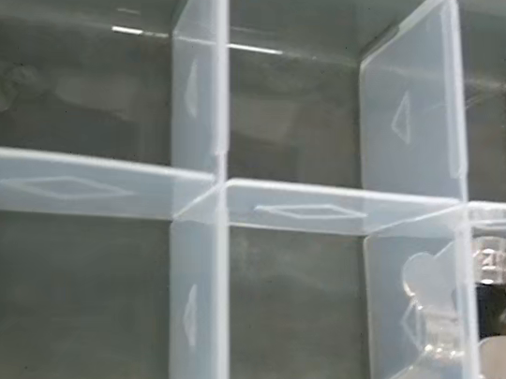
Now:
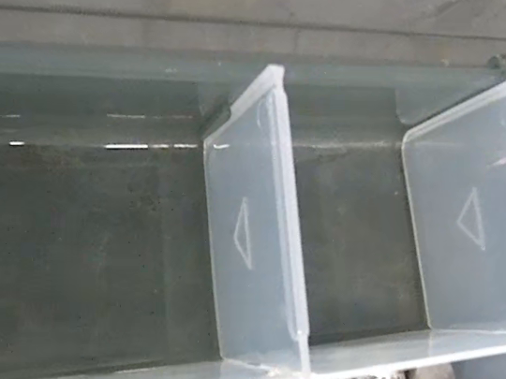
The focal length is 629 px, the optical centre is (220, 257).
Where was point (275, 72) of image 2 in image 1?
out of view
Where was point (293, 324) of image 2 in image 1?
[455, 165]
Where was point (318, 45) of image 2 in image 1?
hidden
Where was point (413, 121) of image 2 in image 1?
out of view
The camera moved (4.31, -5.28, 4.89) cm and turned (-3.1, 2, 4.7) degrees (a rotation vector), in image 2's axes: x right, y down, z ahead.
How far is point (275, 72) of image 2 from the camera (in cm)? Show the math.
Same point in image 1: out of view, so can't triangulate
Depth ≈ 13.6 cm
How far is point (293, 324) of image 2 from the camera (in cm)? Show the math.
Same point in image 1: (455, 165)
Lens distortion: small, but non-square pixels can throw off triangulation
Depth ≈ 13.1 cm
